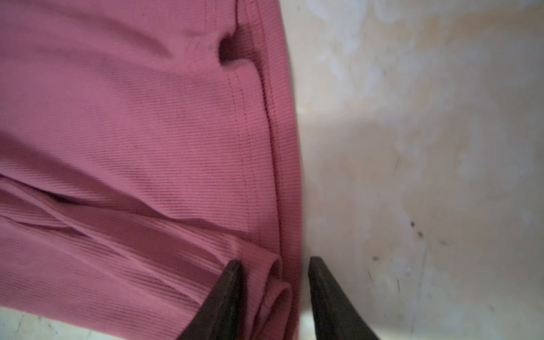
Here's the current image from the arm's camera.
> What's the distance to the point at column 379, row 174 from the camera position? Roughly is fine. Say it as you would aloud.
Nine centimetres
> Guess how far the point at column 272, row 64 is from the lens. Roughly is fine. Say it as you would aloud.
Ten centimetres
> Where along the depth axis is the point at column 455, row 313, counting from the camera? Roughly is fine. Say it as you would aloud.
Nine centimetres
> Which is closer to the camera if you compare the point at column 141, row 211 and the point at column 464, row 287?
The point at column 464, row 287
> depth from camera for the point at column 131, row 195
Roughly is fine. Say it as you would aloud.
Eleven centimetres
> Give me the depth of the point at column 254, row 309. Roughly is fine. Say it as you would aloud.
Nine centimetres
